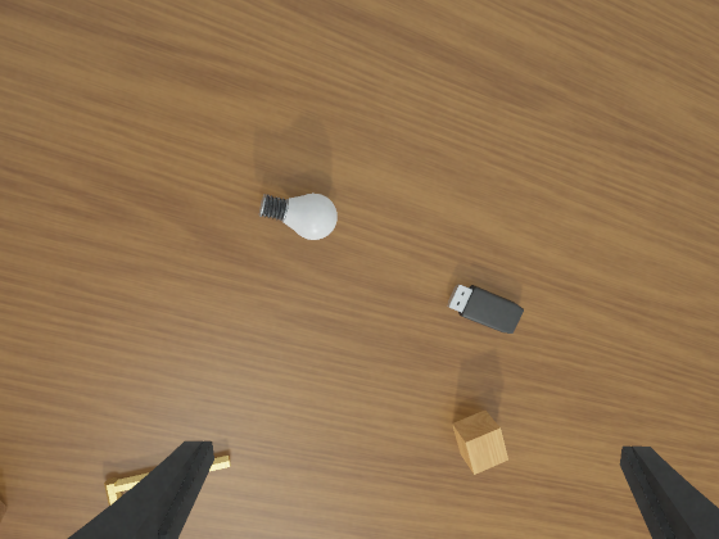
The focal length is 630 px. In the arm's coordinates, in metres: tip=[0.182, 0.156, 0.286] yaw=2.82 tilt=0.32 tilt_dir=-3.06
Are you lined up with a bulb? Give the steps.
Bulb: pixel (302, 213)
Spot straight below the gripper: (295, 230)
Error right in the picture ≈ 0.002 m
Error up in the picture ≈ 0.009 m
Picture right, in the arm's axes = (cos(yaw), sin(yaw)) = (cos(2.82), sin(2.82)) = (-0.949, 0.316)
Picture up, in the arm's axes = (-sin(yaw), cos(yaw)) = (-0.316, -0.949)
Move = error right × picture right + error up × picture up = 0.002 × (-0.949, 0.316) + 0.009 × (-0.316, -0.949) = (-0.005, -0.008) m
Target = tip + move = (0.182, 0.156) + (-0.005, -0.008) = (0.177, 0.148) m
Length of the move = √((-0.005)² + (-0.008)²) = 0.009 m
Lined up (within 0.02 m)? 0.009 < 0.02, so yes
